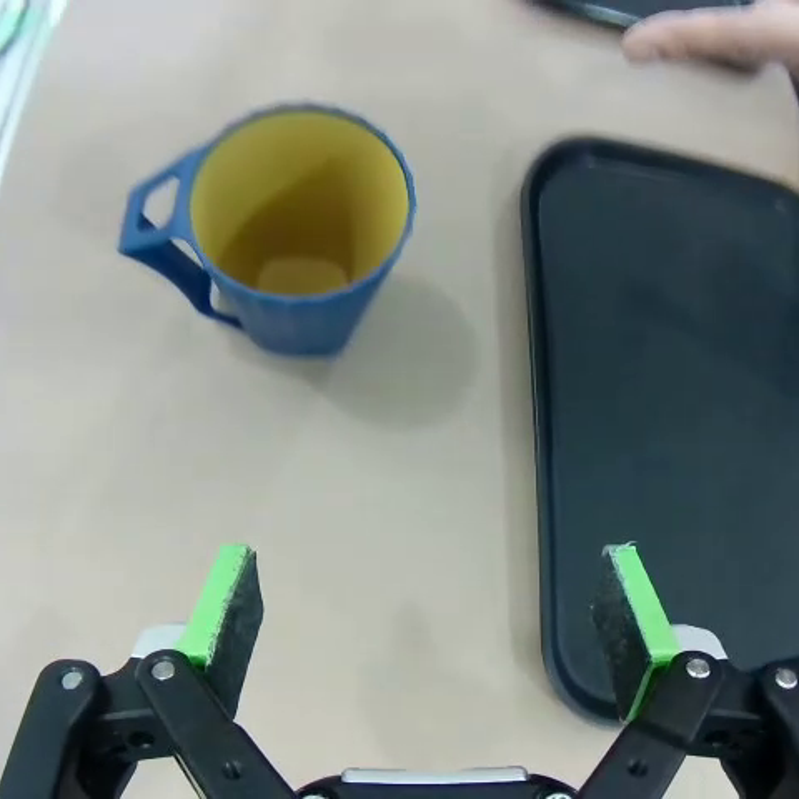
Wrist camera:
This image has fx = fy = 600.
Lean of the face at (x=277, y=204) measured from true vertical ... 4 degrees
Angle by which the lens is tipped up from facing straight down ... 13 degrees
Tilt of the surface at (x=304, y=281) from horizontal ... 13 degrees
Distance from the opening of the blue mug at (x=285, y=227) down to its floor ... 12 cm
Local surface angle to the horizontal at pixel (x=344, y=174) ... 88 degrees
